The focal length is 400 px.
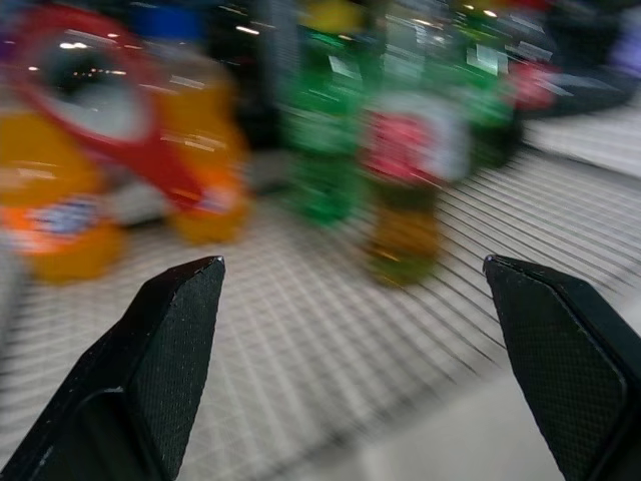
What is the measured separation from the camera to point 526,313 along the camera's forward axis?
0.270 ft

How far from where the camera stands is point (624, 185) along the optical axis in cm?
33.3

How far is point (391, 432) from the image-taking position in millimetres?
162

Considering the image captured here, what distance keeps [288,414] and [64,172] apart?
187 millimetres

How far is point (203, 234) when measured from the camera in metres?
0.293

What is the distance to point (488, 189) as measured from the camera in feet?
1.125

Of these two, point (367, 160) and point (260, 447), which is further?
point (367, 160)

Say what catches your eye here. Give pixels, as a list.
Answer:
- glass bottle [407, 190]
- opener [94, 94]

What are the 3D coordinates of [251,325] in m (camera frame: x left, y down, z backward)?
(0.039, 0.048, -0.223)

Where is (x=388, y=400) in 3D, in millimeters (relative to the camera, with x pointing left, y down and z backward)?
(-30, 71, -175)

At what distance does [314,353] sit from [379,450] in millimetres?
60

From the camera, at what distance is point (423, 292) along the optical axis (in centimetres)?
23.5

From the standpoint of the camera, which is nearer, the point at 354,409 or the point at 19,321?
the point at 354,409

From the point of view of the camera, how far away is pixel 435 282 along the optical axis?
242mm

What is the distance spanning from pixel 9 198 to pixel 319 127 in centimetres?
19.6

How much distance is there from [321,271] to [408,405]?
110 mm

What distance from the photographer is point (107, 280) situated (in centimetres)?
26.6

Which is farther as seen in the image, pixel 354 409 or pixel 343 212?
pixel 343 212
